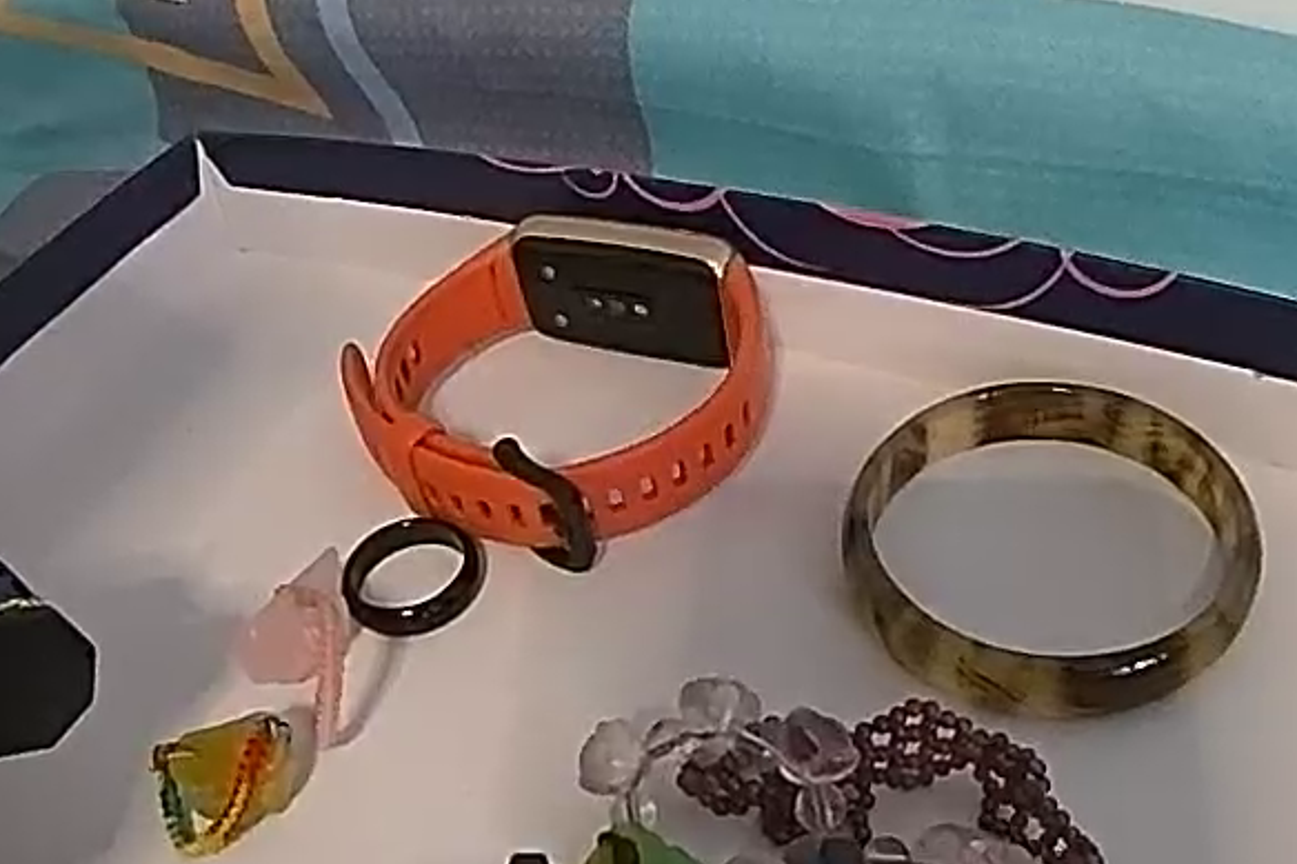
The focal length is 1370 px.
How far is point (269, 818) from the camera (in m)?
0.183
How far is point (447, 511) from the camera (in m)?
0.212
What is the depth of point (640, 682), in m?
0.191
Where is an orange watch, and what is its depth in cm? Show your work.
Location: (642, 292)
Opposite edges: (404, 497), (746, 269)
Apparent size = sqrt((746 - 404)^2 + (497 - 269)^2) = 411 px
True size ≈ 6.7 cm
Distance from the camera = focal length * true size / apparent size = 1370 * 6.7 / 411 = 22.3 cm
